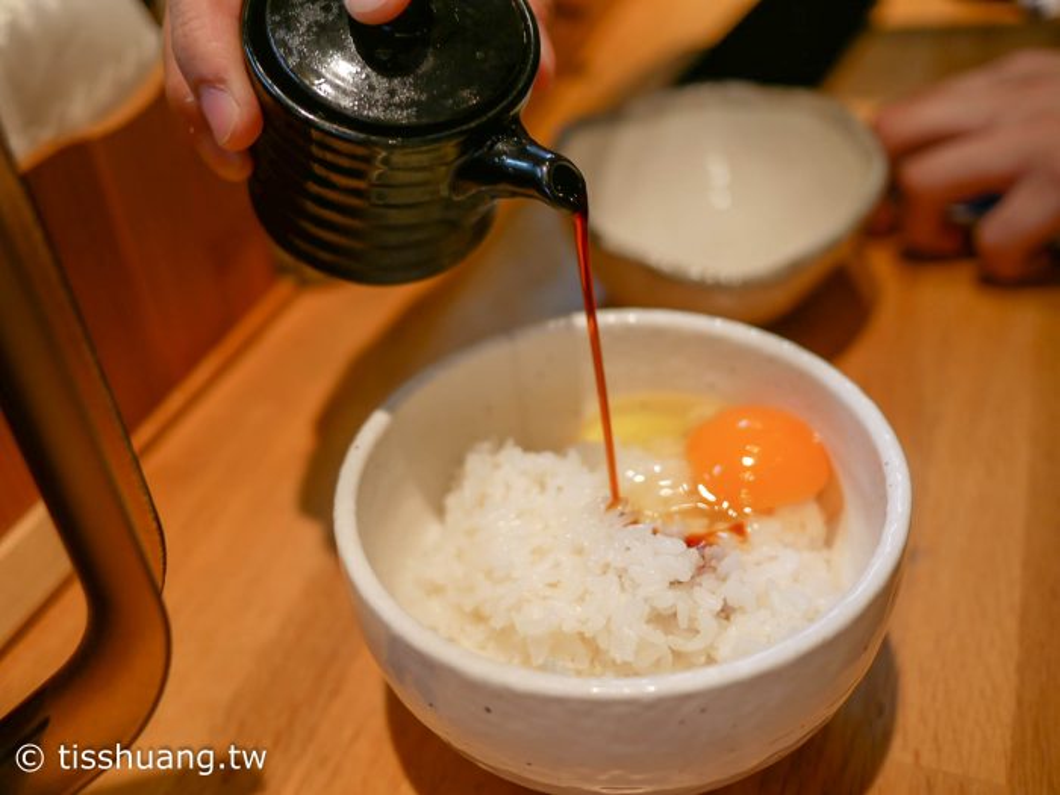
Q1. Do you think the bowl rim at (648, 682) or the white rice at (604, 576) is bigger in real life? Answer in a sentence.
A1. Comparing the real dimensions of the bowl rim at (648, 682) and the white rice at (604, 576), the bigger is the bowl rim.

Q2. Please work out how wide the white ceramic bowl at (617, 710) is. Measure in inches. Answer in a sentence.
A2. The real-world width of the white ceramic bowl at (617, 710) is close to 5.1 inches.

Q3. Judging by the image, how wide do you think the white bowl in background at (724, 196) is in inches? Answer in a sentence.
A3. The estimated width of the white bowl in background at (724, 196) is 4.3 inches.

